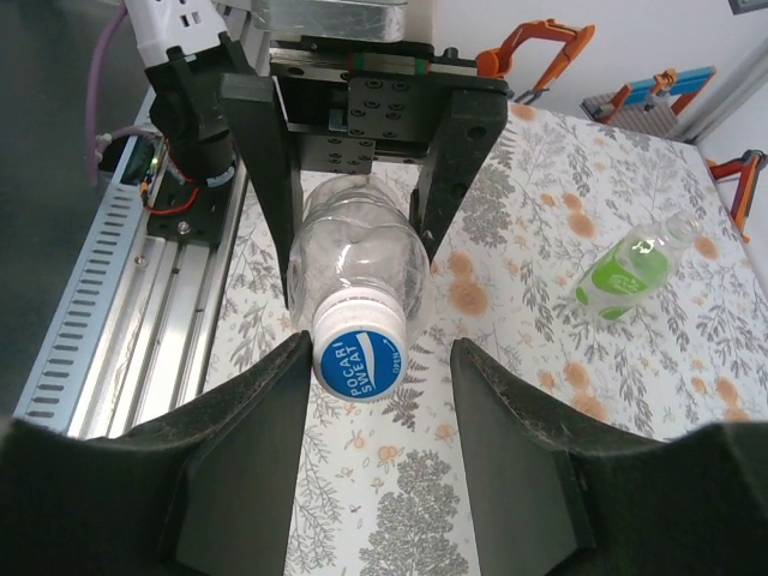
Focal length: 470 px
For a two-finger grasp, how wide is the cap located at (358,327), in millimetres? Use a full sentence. Measured across, the cap located at (358,327) comes to 27 mm.
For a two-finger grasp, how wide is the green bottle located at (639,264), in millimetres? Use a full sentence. Measured across, the green bottle located at (639,264) comes to 60 mm.
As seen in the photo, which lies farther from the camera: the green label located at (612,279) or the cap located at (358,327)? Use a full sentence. Between the cap located at (358,327) and the green label located at (612,279), the one that lies farther from the camera is the green label.
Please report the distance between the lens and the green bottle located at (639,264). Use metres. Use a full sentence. From the viewpoint of this photo, the green bottle located at (639,264) is 0.461 m away.
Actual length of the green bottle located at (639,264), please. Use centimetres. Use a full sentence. At full length, the green bottle located at (639,264) measures close to 14.3 cm.
